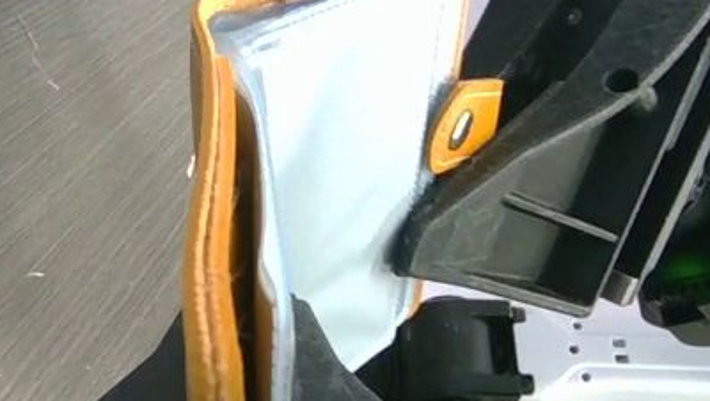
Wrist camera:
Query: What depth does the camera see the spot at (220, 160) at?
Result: 8.8 centimetres
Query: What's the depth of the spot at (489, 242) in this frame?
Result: 19.9 centimetres
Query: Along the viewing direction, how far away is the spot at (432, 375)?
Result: 48.9 centimetres
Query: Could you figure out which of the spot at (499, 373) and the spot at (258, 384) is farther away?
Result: the spot at (499, 373)
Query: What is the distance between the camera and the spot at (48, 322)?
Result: 31.8 centimetres
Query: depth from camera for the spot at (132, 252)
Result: 38.7 centimetres
